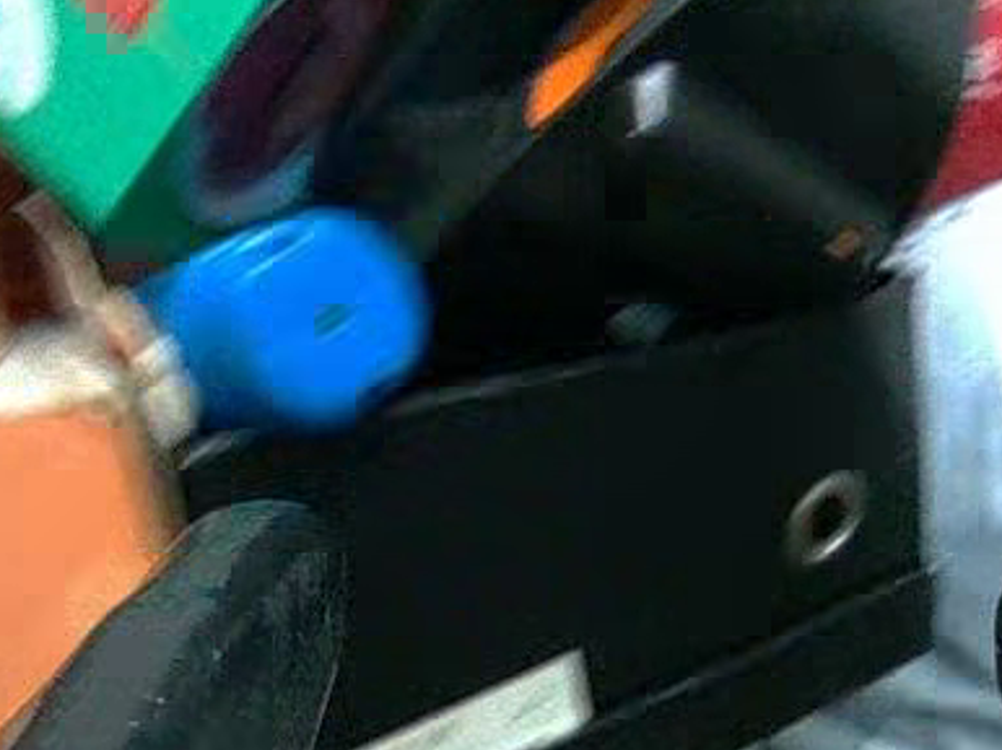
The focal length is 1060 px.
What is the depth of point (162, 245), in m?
0.309
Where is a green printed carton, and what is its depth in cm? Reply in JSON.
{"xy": [167, 45], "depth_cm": 26.9}
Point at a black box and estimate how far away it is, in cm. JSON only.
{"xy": [606, 541], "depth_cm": 26.0}
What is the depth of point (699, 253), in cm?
24.3
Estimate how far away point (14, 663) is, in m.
0.206
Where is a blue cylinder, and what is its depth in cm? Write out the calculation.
Position in the image: (281, 317)
Edge pixels: (190, 375), (416, 269)
Apparent span = sqrt((416 - 190)**2 + (375 - 269)**2) = 250 px
True span ~ 4.7 cm
Distance from the camera = focal length * true span / apparent span = 1060 * 4.7 / 250 = 19.9 cm
